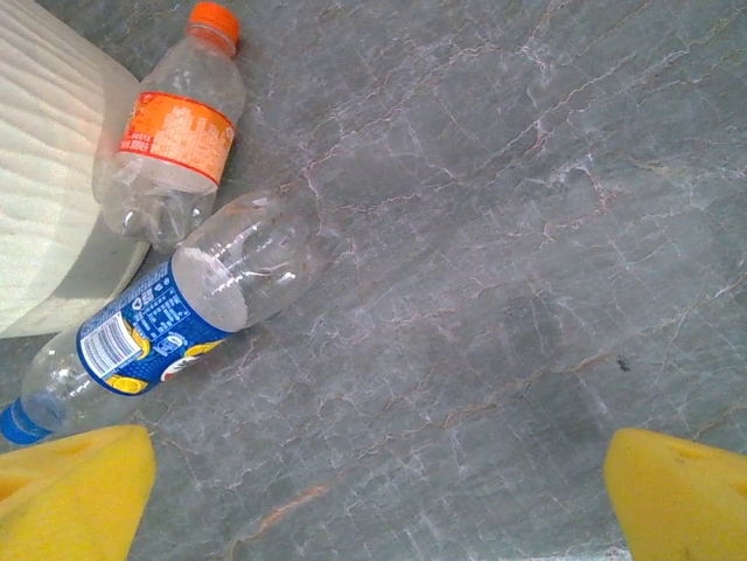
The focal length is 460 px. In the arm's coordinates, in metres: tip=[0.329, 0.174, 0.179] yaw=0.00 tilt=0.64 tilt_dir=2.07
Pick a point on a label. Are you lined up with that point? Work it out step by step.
Label: at (148, 333)
Spot straight below the gripper: (480, 370)
Offset right in the image ≈ -0.166 m
Offset up in the image ≈ 0.019 m
Image right, in the arm's axes = (cos(yaw), sin(yaw)) = (cos(0.00), sin(0.00)) = (1.000, 0.000)
Image up, in the arm's axes = (-sin(yaw), cos(yaw)) = (0.000, 1.000)
Move = offset right * image right + offset up * image up = -0.166 * (1.000, 0.000) + 0.019 * (0.000, 1.000) = (-0.166, 0.019) m
New position = tip + move = (0.329, 0.174) + (-0.166, 0.019) = (0.163, 0.193) m
Distance to move = sqrt((-0.166)^2 + 0.019^2) = 0.167 m
Lined up (within 0.02 m)? 0.167 >= 0.02, so no
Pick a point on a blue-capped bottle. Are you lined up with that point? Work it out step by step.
Blue-capped bottle: at (252, 257)
Spot straight below the gripper: (480, 370)
Offset right in the image ≈ -0.111 m
Offset up in the image ≈ 0.060 m
Image right, in the arm's axes = (cos(yaw), sin(yaw)) = (cos(0.00), sin(0.00)) = (1.000, 0.000)
Image up, in the arm's axes = (-sin(yaw), cos(yaw)) = (0.000, 1.000)
Move = offset right * image right + offset up * image up = -0.111 * (1.000, 0.000) + 0.060 * (0.000, 1.000) = (-0.111, 0.060) m
New position = tip + move = (0.329, 0.174) + (-0.111, 0.060) = (0.218, 0.234) m
Distance to move = sqrt((-0.111)^2 + 0.060^2) = 0.126 m
Lined up (within 0.02 m)? 0.126 >= 0.02, so no
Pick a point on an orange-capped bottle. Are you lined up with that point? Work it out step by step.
Orange-capped bottle: at (156, 192)
Spot straight below the gripper: (480, 370)
Offset right in the image ≈ -0.172 m
Offset up in the image ≈ 0.099 m
Image right, in the arm's axes = (cos(yaw), sin(yaw)) = (cos(0.00), sin(0.00)) = (1.000, 0.000)
Image up, in the arm's axes = (-sin(yaw), cos(yaw)) = (0.000, 1.000)
Move = offset right * image right + offset up * image up = -0.172 * (1.000, 0.000) + 0.099 * (0.000, 1.000) = (-0.172, 0.099) m
New position = tip + move = (0.329, 0.174) + (-0.172, 0.099) = (0.157, 0.273) m
Distance to move = sqrt((-0.172)^2 + 0.099^2) = 0.198 m
Lined up (within 0.02 m)? 0.198 >= 0.02, so no
